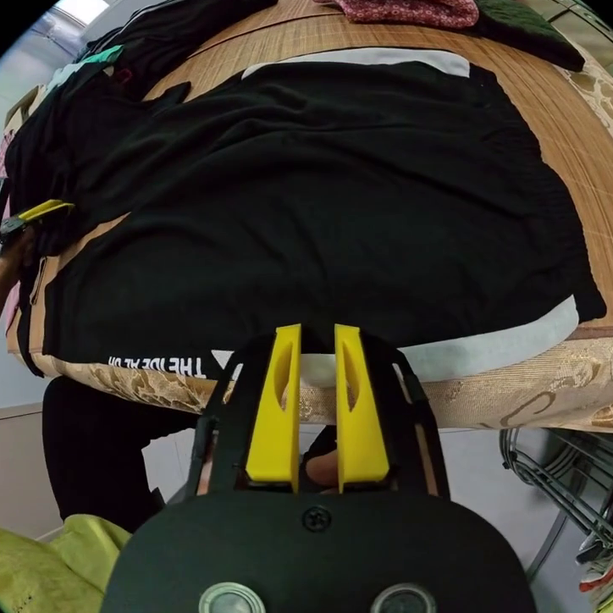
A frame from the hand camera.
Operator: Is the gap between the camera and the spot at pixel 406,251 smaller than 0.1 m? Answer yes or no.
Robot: No.
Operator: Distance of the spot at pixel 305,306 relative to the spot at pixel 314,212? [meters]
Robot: 0.091 m.
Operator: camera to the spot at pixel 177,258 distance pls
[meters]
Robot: 0.270 m.
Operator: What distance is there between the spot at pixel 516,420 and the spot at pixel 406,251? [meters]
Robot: 0.237 m.
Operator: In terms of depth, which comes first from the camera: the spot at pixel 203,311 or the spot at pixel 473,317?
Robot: The spot at pixel 473,317.
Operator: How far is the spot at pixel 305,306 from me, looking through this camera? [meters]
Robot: 0.218 m.
